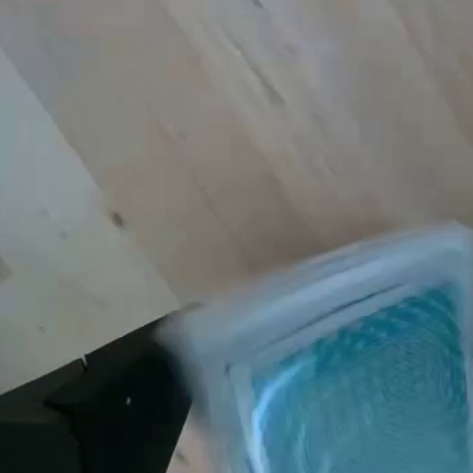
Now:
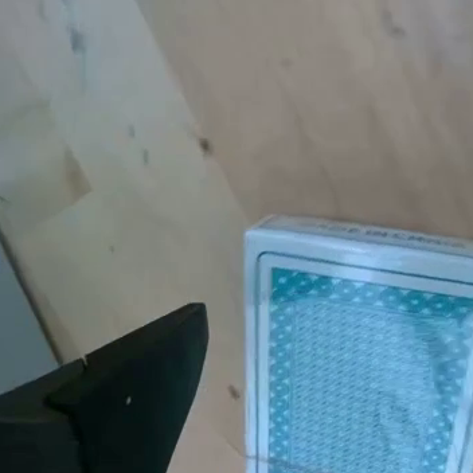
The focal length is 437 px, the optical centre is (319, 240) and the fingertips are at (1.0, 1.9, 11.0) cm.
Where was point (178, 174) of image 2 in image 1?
[95, 250]
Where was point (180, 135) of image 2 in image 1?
[94, 213]
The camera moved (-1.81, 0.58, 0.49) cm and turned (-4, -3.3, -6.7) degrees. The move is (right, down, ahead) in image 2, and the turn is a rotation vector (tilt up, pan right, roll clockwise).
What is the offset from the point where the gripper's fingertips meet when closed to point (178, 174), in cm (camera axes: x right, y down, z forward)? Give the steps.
In image 1: (95, 250)
Lens distortion: small
Without the rotation = (95, 250) rotated by (4, 3.3, 6.7) degrees = (127, 196)
Shift in x = 127 - 178 = -51 px
Pixels from centre = 127 - 319 = -192 px
Depth = (focal length * move right - pixels from centre * move ahead) / shift = (437 * (-1.81) - (-192) * 0.49) / (-51) = (-790.97 - (-94.08)) / (-51) = -696.89 / (-51) = 13.7 cm
Right of the camera = (x - centre x) * depth / focal length = (178 - 319) * 13.7 / 437 = -4.4 cm
Down from the camera = (y - centre y) * depth / focal length = (174 - 240) * 13.7 / 437 = -2.1 cm
From the fingertips = (right, down, depth) - fingertips = (-4.4, -2.1, 13.7) - (1.0, 1.9, 11.0) = (-5.4, -4.0, 2.7) cm
If I closed now, would that point be between the fingertips? no
